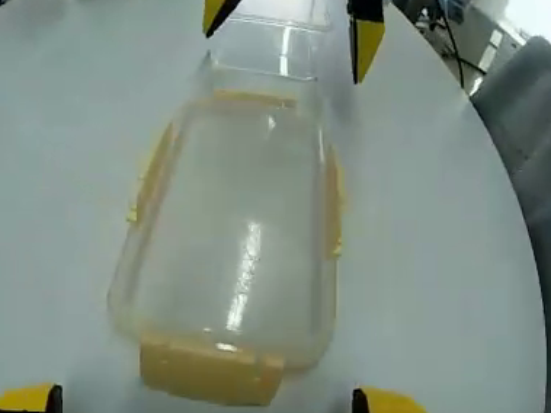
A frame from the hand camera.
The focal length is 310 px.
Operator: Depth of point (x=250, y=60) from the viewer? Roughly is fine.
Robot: 29cm
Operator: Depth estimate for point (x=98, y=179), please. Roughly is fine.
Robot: 17cm
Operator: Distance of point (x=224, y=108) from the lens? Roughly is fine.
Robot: 23cm
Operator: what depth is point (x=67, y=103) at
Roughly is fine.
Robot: 22cm
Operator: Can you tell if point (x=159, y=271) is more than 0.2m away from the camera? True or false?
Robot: false
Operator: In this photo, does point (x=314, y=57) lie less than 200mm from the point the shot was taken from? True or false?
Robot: false
